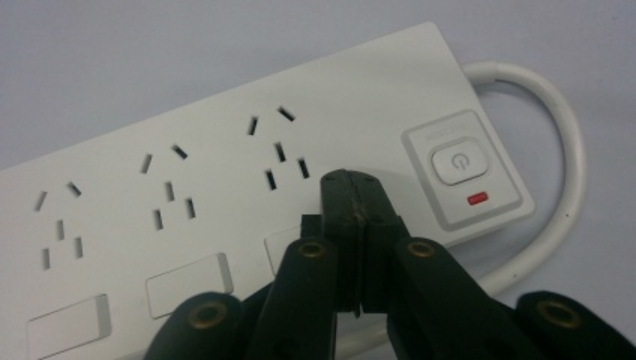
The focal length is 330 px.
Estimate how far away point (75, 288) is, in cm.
11.5
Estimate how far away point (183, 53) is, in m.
0.169
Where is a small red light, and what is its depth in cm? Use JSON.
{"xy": [476, 198], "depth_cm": 10.7}
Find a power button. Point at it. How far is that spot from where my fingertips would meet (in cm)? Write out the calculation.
Where the fingertips would meet: pixel (343, 198), depth ~ 11.2 cm
Power button: pixel (459, 161), depth ~ 11.1 cm
Forward = object depth - fingertip depth = 11.1 - 11.2 = -0.1 cm
Right of the fingertips ~ 4.0 cm
Down from the fingertips ~ -1.3 cm
Total distance = sqrt(forward**2 + right**2 + down**2) = sqrt((-0.1)**2 + 4.0**2 + (-1.3)**2) = 4.2 cm
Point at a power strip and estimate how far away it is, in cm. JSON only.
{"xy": [150, 215], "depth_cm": 12.0}
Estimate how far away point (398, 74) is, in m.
0.126
